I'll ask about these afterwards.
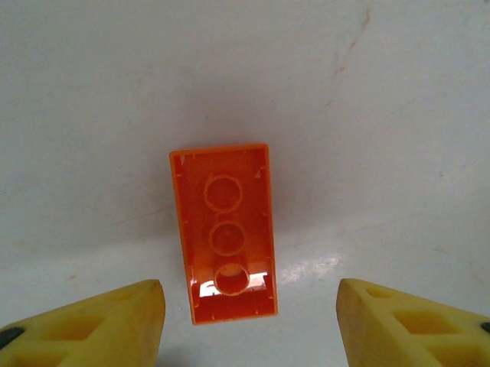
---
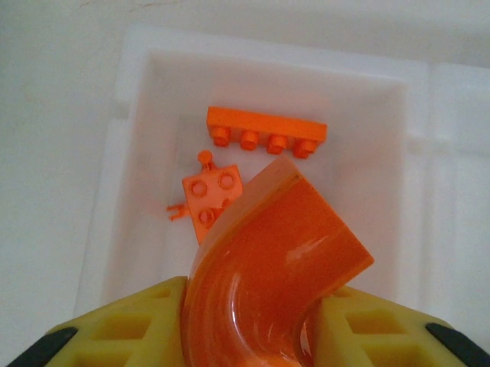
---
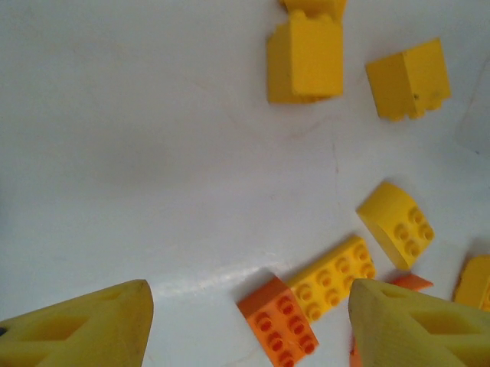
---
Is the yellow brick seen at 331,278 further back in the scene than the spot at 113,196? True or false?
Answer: true
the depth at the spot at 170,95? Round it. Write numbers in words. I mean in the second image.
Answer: fifteen centimetres
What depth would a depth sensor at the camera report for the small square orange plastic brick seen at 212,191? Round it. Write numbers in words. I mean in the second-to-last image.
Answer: sixteen centimetres
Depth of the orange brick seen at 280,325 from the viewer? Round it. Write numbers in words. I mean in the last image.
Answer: eighteen centimetres
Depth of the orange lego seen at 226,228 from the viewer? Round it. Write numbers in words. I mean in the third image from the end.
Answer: ten centimetres
